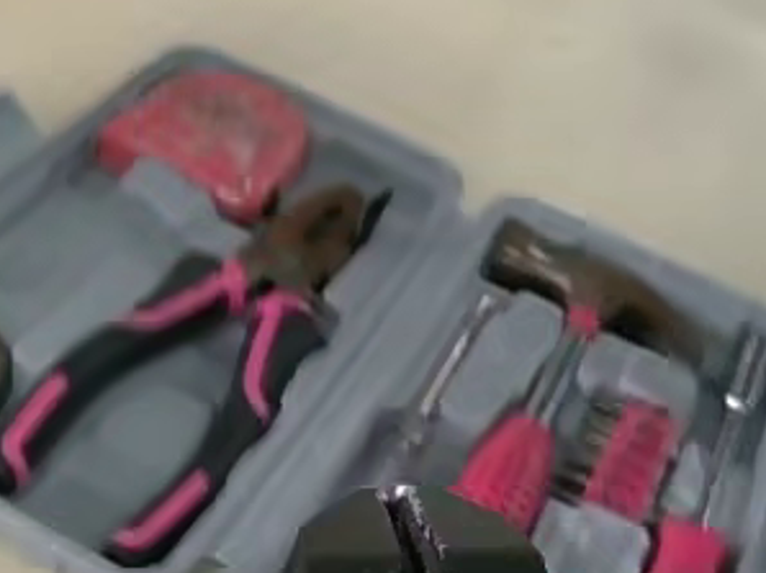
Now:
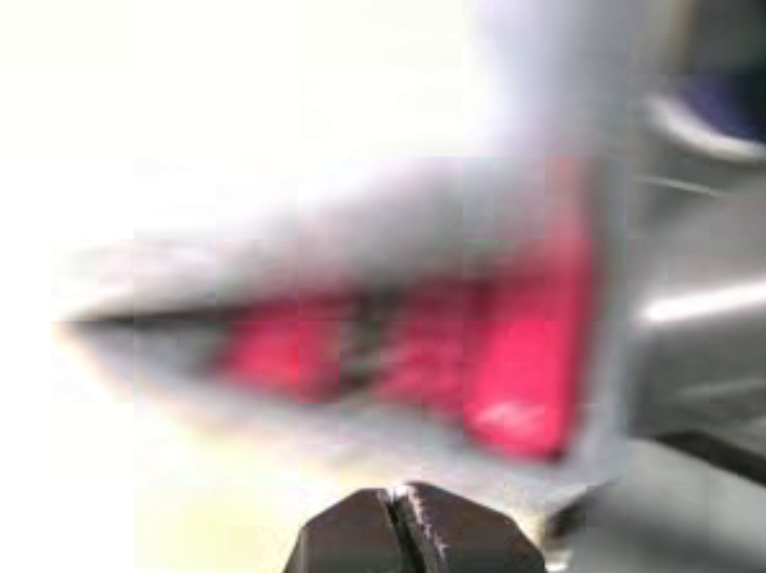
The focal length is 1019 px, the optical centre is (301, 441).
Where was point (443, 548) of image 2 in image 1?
on the gripper
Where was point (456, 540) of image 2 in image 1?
on the gripper
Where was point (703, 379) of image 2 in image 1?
out of view
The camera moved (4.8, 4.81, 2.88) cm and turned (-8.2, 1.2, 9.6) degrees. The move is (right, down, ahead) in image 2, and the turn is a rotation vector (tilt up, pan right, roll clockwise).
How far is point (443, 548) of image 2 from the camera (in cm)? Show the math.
In image 1: it moves with the camera, so can't triangulate
Depth ≈ 7.8 cm
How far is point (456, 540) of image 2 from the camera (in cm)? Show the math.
In image 1: it moves with the camera, so can't triangulate
Depth ≈ 7.9 cm
